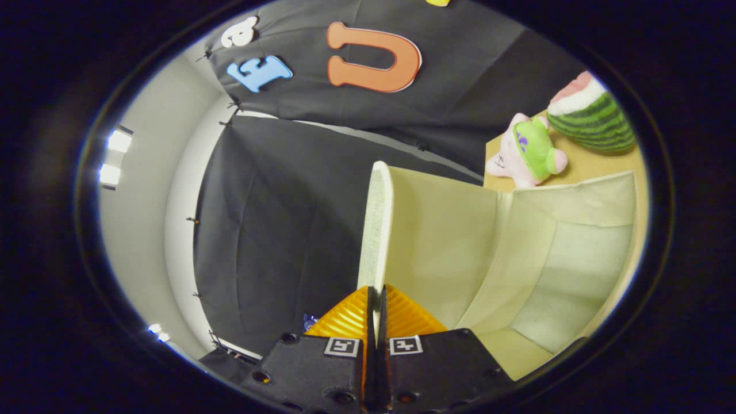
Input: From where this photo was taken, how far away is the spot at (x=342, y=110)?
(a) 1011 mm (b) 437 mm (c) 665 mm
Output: c
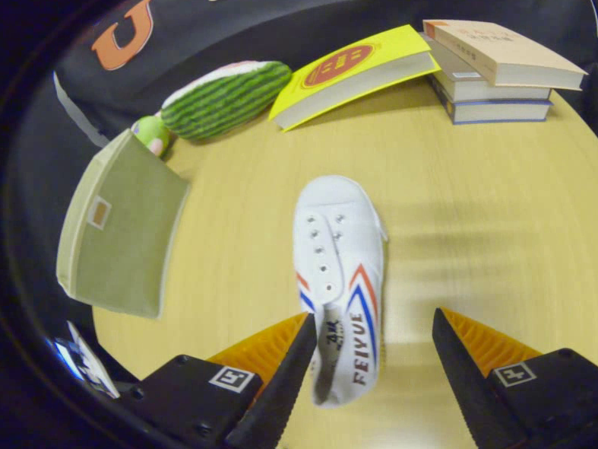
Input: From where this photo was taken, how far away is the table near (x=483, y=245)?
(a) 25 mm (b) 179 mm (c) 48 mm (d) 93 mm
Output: b
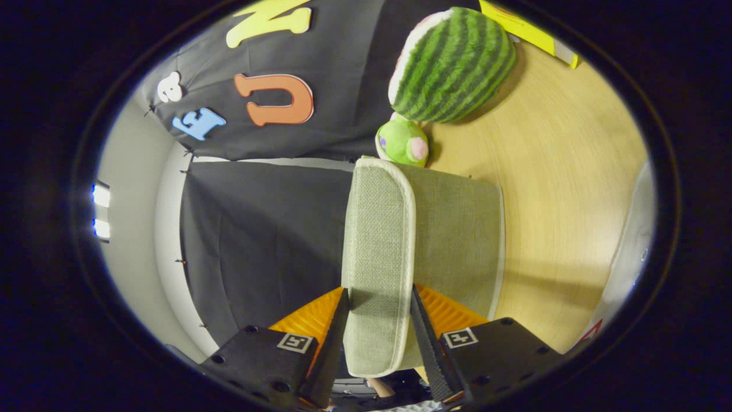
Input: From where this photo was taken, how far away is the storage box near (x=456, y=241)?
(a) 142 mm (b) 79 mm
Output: a
